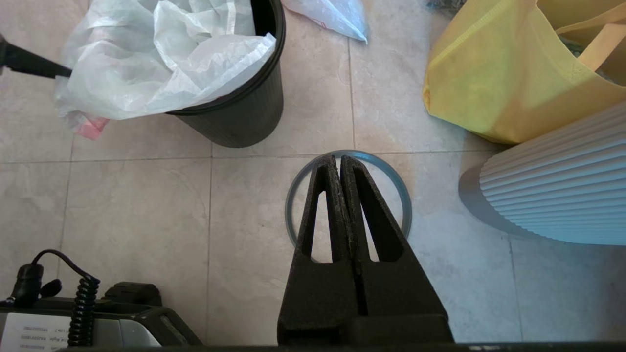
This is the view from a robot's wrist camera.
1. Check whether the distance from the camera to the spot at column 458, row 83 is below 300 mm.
no
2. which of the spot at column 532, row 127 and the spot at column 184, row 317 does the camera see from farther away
Probably the spot at column 184, row 317.
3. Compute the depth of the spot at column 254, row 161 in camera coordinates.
It's 667 mm away.
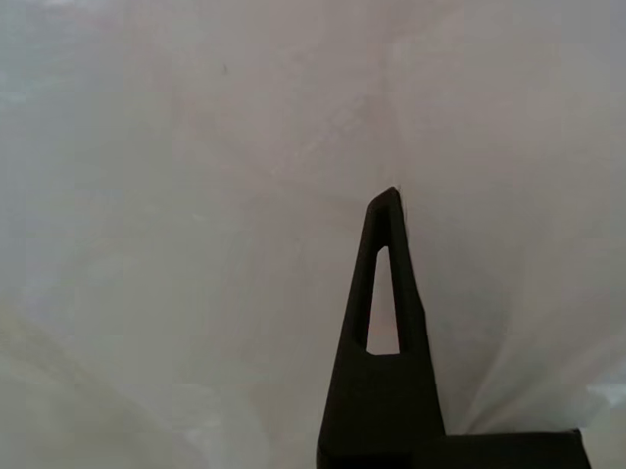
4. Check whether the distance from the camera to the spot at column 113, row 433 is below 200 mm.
no
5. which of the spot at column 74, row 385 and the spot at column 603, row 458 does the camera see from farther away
Probably the spot at column 603, row 458.
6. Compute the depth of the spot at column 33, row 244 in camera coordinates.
It's 331 mm away.
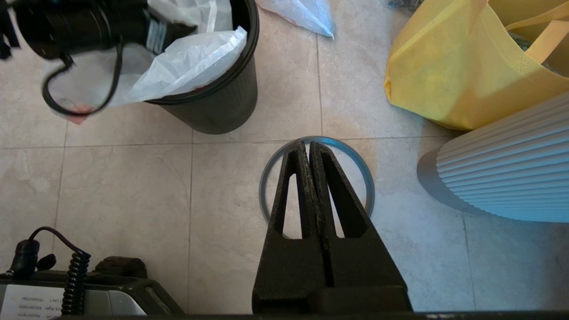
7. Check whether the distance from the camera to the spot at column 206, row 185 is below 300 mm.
no
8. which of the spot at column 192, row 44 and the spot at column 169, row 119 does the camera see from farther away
Probably the spot at column 169, row 119.
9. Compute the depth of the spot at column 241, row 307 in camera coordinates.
It's 607 mm away.
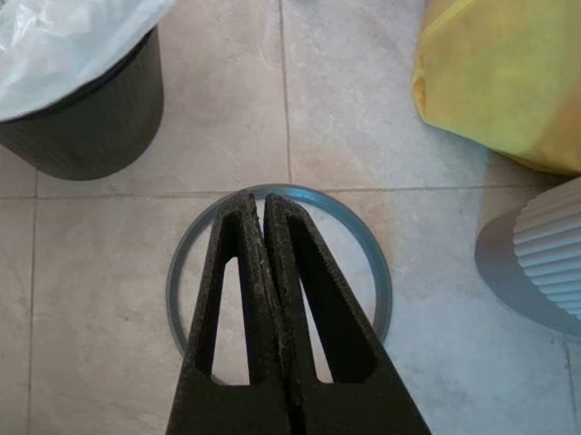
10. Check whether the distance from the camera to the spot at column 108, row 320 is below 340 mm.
no
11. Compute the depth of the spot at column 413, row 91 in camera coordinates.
It's 693 mm away.
